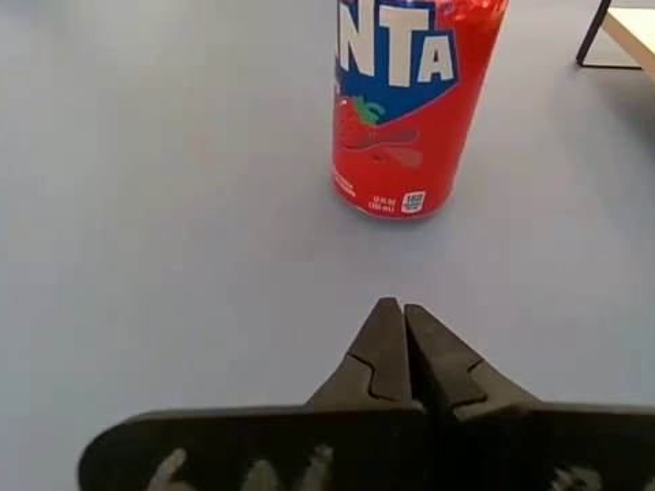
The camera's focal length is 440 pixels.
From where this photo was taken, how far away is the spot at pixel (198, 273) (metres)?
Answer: Approximately 0.211 m.
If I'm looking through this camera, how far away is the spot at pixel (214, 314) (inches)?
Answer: Approximately 7.8 in.
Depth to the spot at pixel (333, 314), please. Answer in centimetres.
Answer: Approximately 19.9 cm.
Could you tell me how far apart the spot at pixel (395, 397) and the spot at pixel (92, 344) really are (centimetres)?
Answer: Approximately 16.5 cm.
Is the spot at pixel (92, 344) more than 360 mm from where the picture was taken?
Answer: No.
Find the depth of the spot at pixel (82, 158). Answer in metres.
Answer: Approximately 0.260 m.
